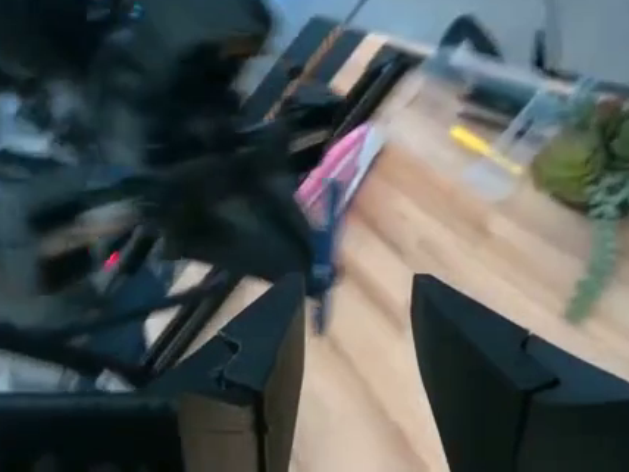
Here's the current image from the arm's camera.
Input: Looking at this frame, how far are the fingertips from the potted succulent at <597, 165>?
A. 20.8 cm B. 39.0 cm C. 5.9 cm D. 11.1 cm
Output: B
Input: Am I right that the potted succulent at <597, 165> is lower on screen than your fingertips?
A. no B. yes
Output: A
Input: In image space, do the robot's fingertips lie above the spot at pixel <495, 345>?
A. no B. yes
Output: B
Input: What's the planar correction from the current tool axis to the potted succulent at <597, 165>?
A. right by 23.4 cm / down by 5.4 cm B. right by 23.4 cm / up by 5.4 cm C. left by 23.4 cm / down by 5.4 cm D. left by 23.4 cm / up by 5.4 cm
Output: A
